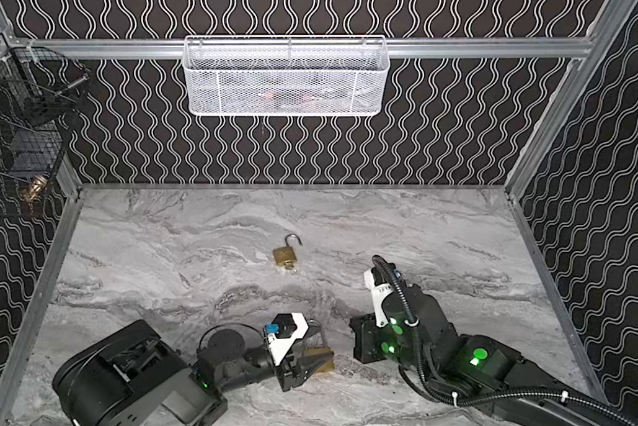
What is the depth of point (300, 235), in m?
1.128
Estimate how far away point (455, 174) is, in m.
1.237
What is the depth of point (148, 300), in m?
1.018
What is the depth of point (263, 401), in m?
0.881
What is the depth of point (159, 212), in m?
1.177
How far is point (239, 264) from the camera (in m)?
1.079
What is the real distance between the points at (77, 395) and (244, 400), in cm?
44.8
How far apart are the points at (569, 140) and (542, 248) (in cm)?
26.7
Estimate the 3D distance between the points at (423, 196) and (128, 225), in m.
0.763
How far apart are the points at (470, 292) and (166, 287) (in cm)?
67.9
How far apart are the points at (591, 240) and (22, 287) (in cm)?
123.2
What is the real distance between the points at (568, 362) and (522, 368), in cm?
50.8
